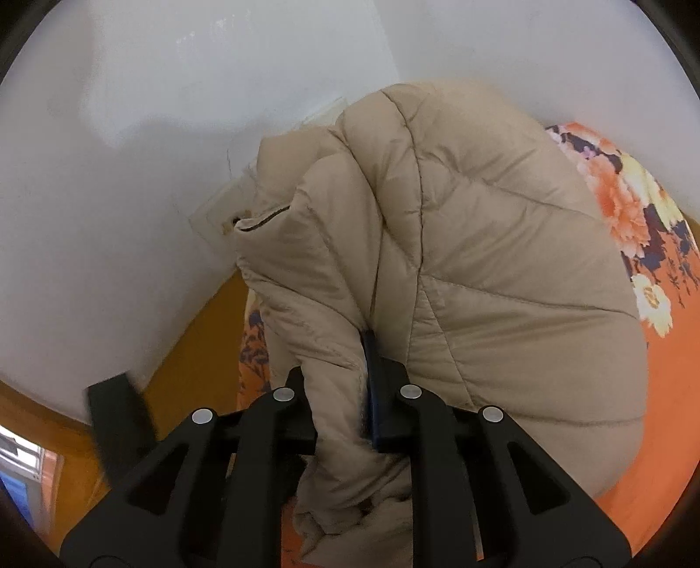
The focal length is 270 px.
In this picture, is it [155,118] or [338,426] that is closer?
[338,426]

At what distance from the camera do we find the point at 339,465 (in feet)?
0.22

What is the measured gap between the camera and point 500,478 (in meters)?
0.04

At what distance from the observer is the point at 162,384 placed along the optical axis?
0.25 meters

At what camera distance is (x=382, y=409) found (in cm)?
7.6

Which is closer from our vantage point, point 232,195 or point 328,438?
point 328,438

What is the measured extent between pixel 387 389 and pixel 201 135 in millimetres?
275

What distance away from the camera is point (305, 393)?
8.4cm

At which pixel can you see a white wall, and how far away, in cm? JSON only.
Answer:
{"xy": [153, 153], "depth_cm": 18.6}

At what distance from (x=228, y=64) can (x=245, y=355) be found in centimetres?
28.8

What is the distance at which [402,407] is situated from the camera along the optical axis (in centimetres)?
7.6

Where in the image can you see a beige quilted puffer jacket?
(460, 245)

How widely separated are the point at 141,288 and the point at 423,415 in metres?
0.29

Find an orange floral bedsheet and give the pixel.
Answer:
(656, 393)

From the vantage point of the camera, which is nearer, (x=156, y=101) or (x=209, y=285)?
(x=156, y=101)

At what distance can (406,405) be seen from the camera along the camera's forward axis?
75 millimetres

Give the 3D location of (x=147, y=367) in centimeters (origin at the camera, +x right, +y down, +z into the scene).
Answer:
(-25.5, 10.9, 26.0)

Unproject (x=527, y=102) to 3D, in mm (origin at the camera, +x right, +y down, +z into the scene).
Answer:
(260, -261, 260)

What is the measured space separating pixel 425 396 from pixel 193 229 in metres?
0.27

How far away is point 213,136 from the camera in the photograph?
0.22m
